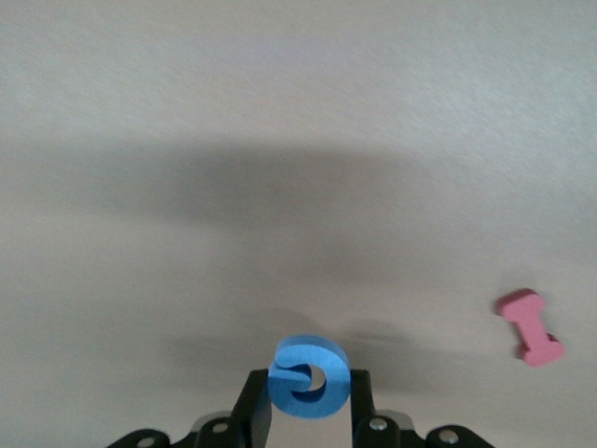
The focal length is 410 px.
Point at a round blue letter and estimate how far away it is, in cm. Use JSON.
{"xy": [308, 378], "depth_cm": 14.5}
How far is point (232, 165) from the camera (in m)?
0.169
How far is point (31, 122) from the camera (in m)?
0.173
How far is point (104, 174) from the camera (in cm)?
17.5
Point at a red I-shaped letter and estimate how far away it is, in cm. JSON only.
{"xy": [532, 327], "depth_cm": 16.6}
